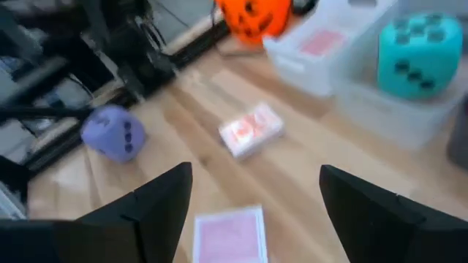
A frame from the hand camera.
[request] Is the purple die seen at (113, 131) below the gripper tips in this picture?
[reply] no
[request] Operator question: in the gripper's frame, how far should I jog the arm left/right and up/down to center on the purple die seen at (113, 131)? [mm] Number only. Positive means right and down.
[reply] -223, 90
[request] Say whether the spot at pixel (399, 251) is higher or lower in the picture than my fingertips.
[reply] lower
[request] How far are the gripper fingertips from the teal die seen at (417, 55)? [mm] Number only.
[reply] 293
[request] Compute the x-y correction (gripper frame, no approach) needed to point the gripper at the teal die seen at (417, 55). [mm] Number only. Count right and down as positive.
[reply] 209, -43
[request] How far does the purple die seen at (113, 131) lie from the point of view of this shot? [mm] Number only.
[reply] 417
